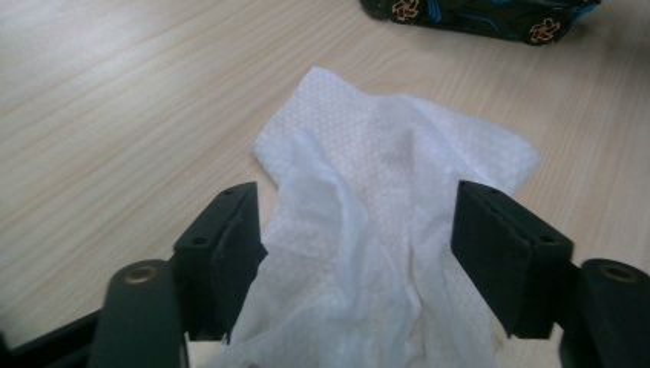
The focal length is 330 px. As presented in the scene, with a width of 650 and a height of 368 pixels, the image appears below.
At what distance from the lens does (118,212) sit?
0.431ft

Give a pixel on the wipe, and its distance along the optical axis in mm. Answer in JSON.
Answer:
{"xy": [368, 207], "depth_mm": 144}

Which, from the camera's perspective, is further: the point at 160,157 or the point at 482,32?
the point at 482,32

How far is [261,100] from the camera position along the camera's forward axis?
0.553 ft

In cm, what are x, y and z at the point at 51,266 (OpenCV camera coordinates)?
(-9.9, 2.9, 11.9)

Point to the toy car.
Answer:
(477,11)

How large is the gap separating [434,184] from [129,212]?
0.129 meters

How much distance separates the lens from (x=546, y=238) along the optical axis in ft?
0.222

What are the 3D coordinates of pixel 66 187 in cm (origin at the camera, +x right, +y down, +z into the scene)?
(-10.5, 0.1, 13.4)

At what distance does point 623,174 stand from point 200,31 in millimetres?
241

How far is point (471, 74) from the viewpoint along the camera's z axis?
0.197 m

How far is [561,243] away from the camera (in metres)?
0.065

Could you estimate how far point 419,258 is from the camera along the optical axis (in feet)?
0.444

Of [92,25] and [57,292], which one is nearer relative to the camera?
[57,292]

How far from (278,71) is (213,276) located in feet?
0.458

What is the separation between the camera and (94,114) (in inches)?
6.03

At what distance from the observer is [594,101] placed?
197 mm

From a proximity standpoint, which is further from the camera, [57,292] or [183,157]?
[183,157]

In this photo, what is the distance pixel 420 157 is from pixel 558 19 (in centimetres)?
14.1
